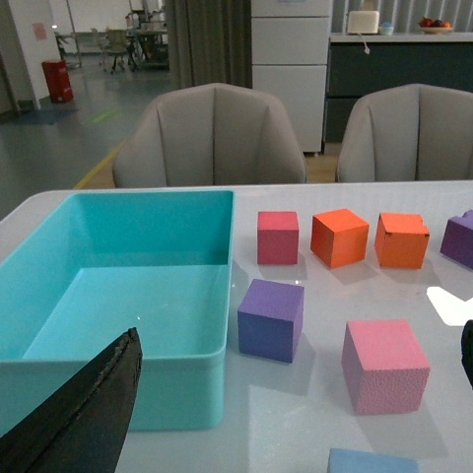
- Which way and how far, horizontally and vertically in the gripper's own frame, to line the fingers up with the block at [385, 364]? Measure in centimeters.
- 10.3cm right, then 18.6cm down
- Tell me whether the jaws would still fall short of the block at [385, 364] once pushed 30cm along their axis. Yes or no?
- No
